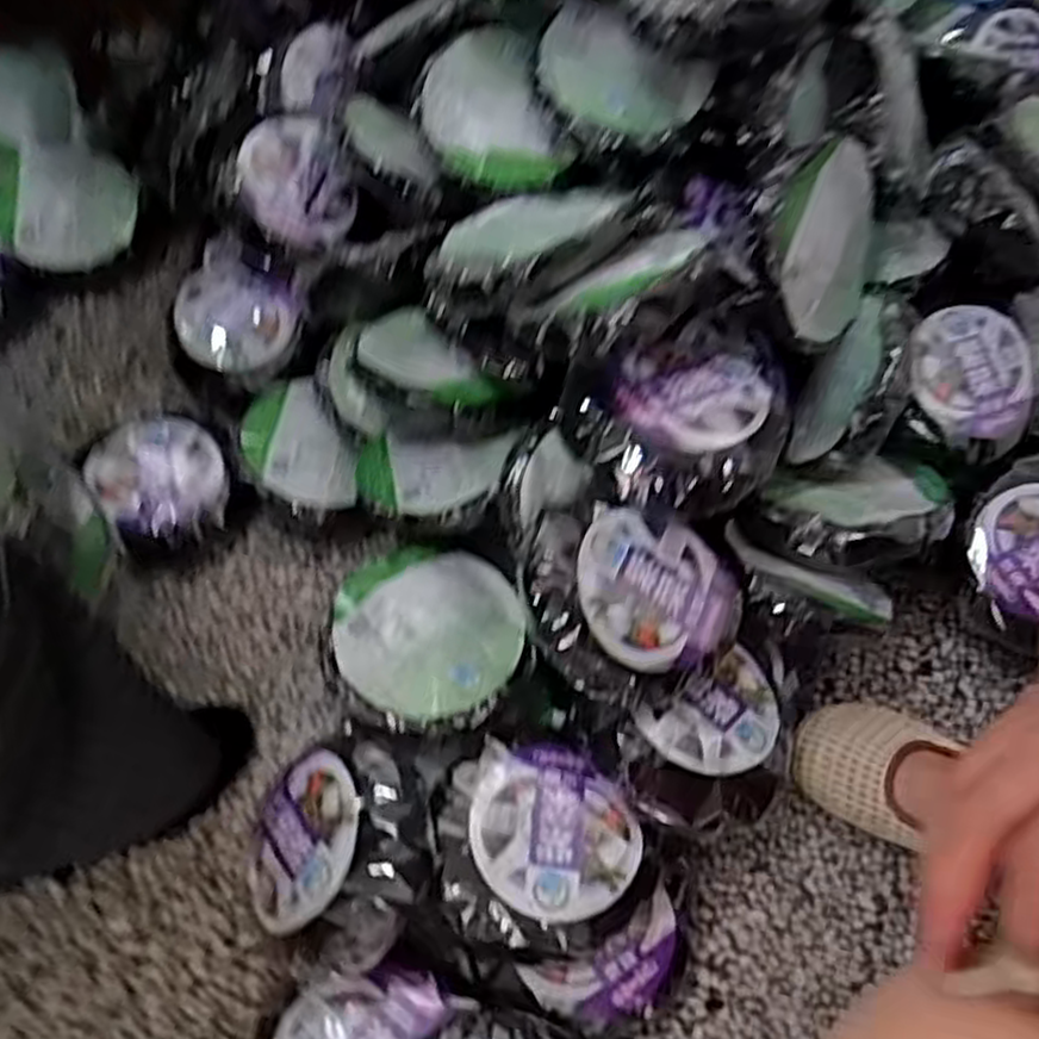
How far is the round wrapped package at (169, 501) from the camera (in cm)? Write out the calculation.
Opposite edges: (121, 424), (208, 554)
True size: about 14.7 cm
Size in the image = sqrt((208 - 121)^2 + (554 - 424)^2) = 156 px
Focal length: about 910 px
Depth = focal length * true size / size in the image = 910 * 14.7 / 156 = 85.8 cm
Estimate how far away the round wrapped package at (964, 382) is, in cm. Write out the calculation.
Opposite edges: (971, 304), (971, 461)
True size: about 14.0 cm
Size in the image = 461 - 304 = 157 px
Depth = focal length * true size / size in the image = 910 * 14.0 / 157 = 81.1 cm
